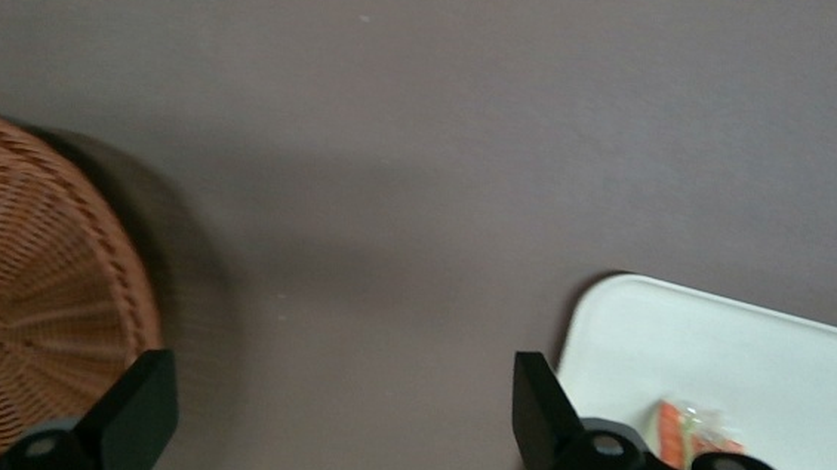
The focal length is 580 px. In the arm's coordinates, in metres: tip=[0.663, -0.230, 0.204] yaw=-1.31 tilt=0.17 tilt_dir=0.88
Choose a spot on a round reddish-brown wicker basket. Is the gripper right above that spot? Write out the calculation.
Round reddish-brown wicker basket: pixel (34, 301)
Going straight down, the gripper lands at: (403, 251)
Offset right in the image ≈ -0.237 m
Offset up in the image ≈ -0.032 m
Image right, in the arm's axes = (cos(yaw), sin(yaw)) = (cos(-1.31), sin(-1.31)) = (0.258, -0.966)
Image up, in the arm's axes = (-sin(yaw), cos(yaw)) = (0.966, 0.258)
Move = offset right × image right + offset up × image up = -0.237 × (0.258, -0.966) + (-0.032) × (0.966, 0.258) = (-0.092, 0.221) m
Goal = tip + move = (0.663, -0.230) + (-0.092, 0.221) = (0.571, -0.009) m
Length of the move = √((-0.092)² + 0.221²) = 0.239 m
Lined up (within 0.02 m)? 0.239 ≥ 0.02, so no
